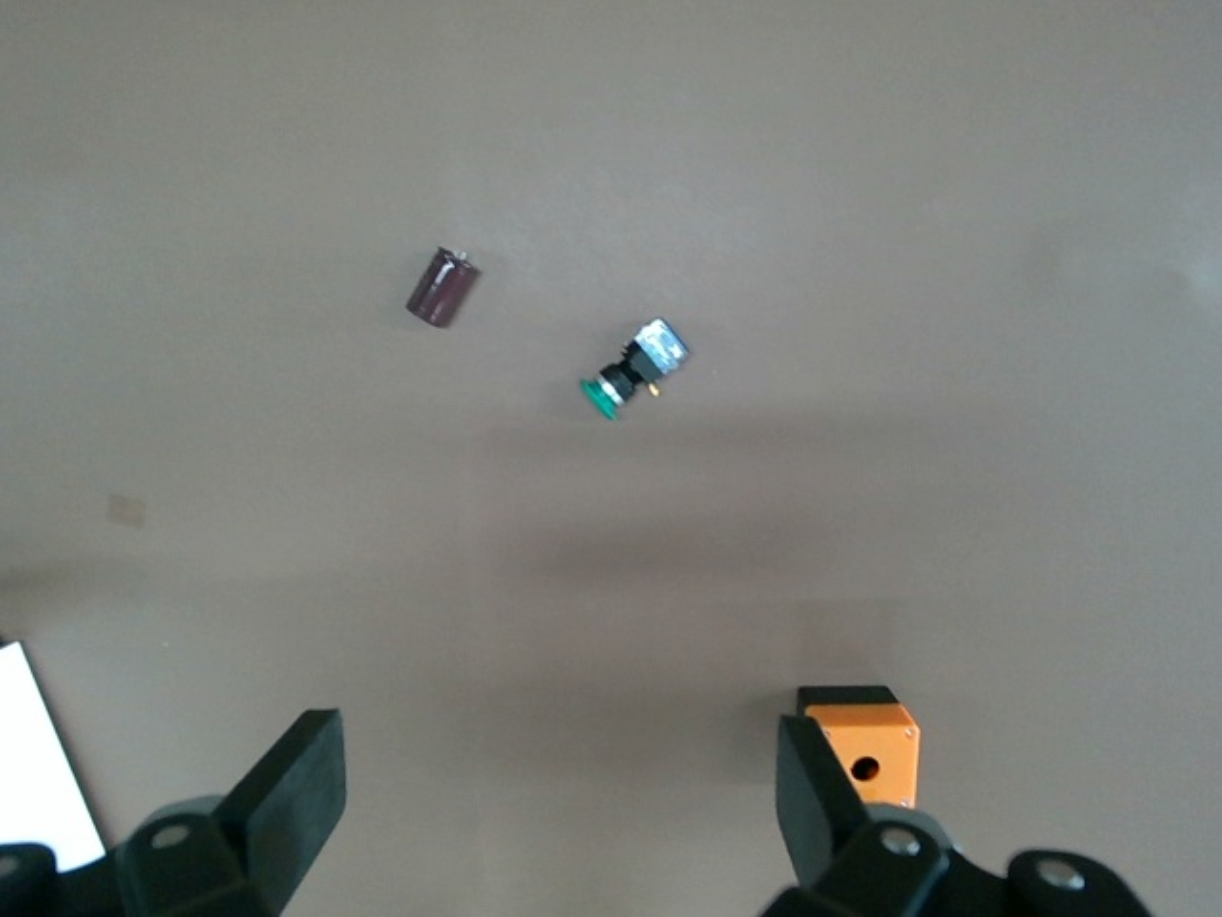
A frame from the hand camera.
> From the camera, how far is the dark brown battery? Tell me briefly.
0.525 m or so.
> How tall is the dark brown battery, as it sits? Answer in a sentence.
It's 0.025 m tall.
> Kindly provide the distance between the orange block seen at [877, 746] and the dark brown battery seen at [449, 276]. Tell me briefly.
Around 0.466 m, point to point.
